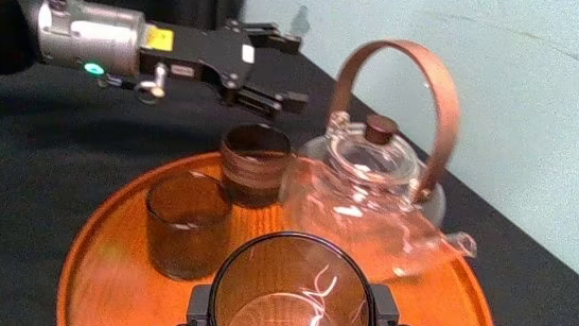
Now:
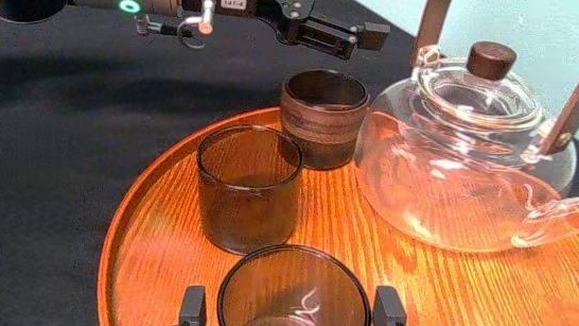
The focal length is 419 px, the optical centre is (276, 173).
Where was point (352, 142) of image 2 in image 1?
[277, 188]
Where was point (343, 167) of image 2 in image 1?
[270, 206]
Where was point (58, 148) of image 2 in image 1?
[20, 183]
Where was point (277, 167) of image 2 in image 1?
[214, 208]
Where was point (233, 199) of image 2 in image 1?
[176, 234]
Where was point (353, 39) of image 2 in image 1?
[278, 106]
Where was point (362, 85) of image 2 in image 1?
[287, 138]
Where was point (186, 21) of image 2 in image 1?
[141, 84]
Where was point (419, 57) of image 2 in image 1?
[331, 120]
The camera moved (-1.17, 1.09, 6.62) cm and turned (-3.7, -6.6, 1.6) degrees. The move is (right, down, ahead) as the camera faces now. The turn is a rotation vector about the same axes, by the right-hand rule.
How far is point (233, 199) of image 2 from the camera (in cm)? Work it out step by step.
Same point in image 1: (176, 234)
Lens distortion: small
With the camera's turn undone = (176, 234) rotated by (3.7, 6.6, -1.6) degrees = (228, 208)
Parallax in y = 208 − 199 = 9 px, too small to triangulate
Depth by eye ≈ 24.1 cm
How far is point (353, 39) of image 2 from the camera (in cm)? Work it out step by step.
Same point in image 1: (278, 106)
Lens distortion: small
With the camera's turn undone = (278, 106) rotated by (3.7, 6.6, -1.6) degrees = (325, 77)
Parallax in y = 77 − 39 = 38 px
Pixels from centre = 77 − 173 = -96 px
Depth = (focal length × move down − pixels from centre × move ahead) ÷ parallax = (419 × 1.09 − (-96) × 6.62) ÷ 38 = (456.71 − (-635.52)) ÷ 38 = 1092.23 ÷ 38 = 28.7 cm
